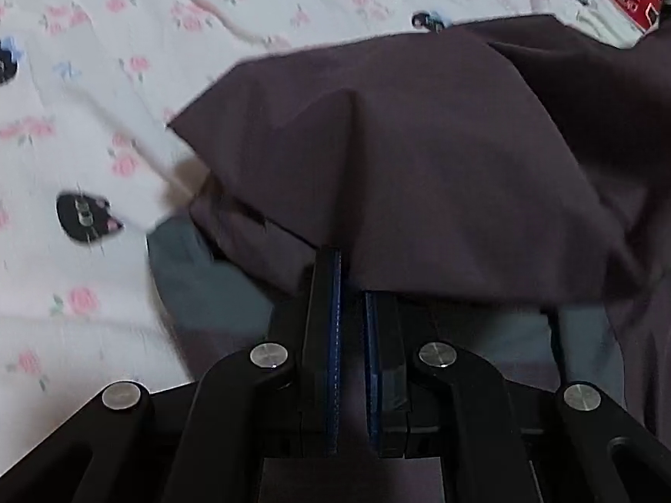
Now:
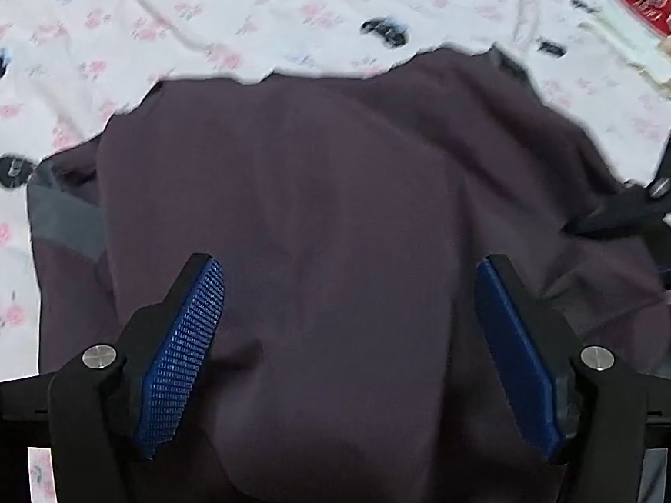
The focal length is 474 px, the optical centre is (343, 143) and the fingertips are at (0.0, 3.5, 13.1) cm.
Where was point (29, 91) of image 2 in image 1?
[60, 98]
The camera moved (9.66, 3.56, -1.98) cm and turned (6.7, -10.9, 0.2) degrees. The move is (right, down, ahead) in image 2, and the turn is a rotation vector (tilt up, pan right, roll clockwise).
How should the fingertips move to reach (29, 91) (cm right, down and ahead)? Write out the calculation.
Same point in image 1: (60, 98)
Lens distortion: too large to triangulate
Estimated depth ≈ 24.6 cm
Right of the camera ≈ -19.5 cm
Down from the camera ≈ -3.2 cm
From the fingertips = (right, down, depth) - fingertips = (-19.5, -3.2, 24.6) - (0.0, 3.5, 13.1) = (-19.5, -6.7, 11.5) cm
Between the fingers? no
